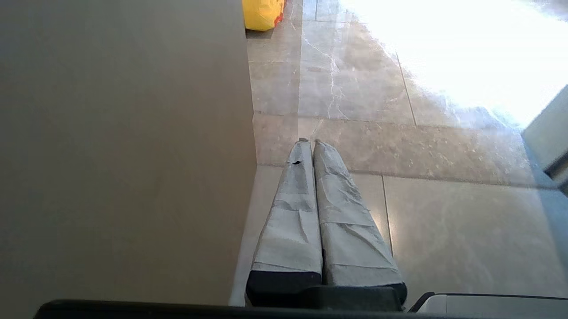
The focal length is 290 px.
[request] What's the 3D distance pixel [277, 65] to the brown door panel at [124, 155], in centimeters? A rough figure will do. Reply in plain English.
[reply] It's about 120 cm.
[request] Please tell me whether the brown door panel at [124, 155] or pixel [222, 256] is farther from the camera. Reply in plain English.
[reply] I think pixel [222, 256].
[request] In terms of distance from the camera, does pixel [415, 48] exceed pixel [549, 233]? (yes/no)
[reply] Yes.
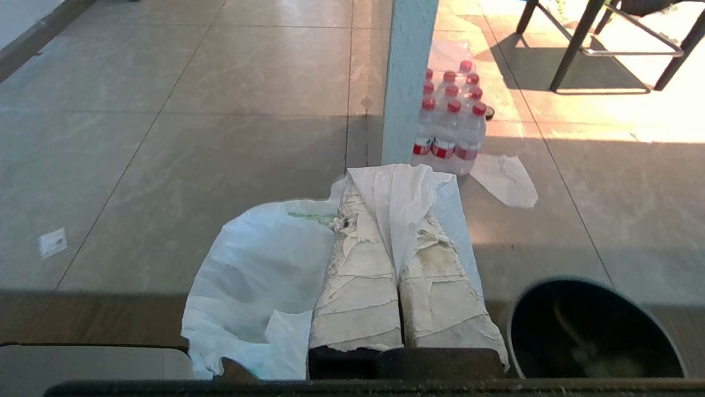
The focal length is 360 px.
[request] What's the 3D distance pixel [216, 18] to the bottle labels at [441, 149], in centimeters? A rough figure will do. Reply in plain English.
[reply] It's about 128 cm.
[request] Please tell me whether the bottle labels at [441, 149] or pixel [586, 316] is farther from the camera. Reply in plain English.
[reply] I think the bottle labels at [441, 149].
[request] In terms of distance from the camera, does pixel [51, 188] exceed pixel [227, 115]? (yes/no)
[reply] No.
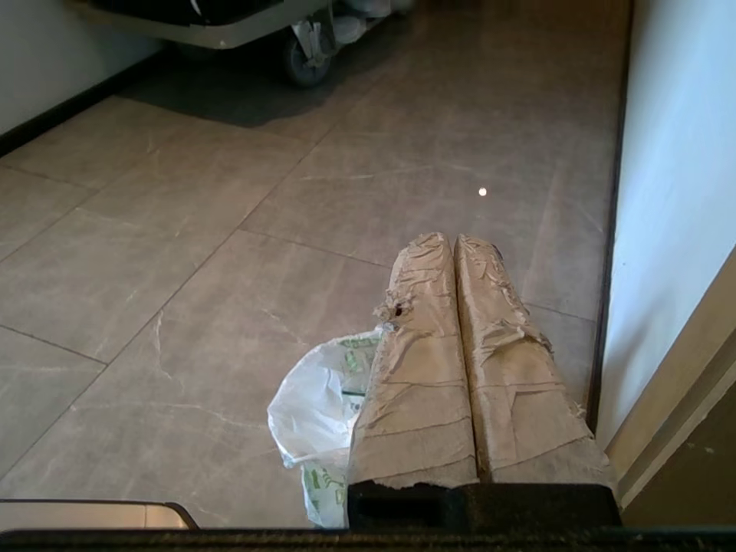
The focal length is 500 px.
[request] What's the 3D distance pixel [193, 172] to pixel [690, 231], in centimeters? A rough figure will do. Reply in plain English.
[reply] It's about 121 cm.
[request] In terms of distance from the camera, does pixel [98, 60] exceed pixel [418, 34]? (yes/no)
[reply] No.
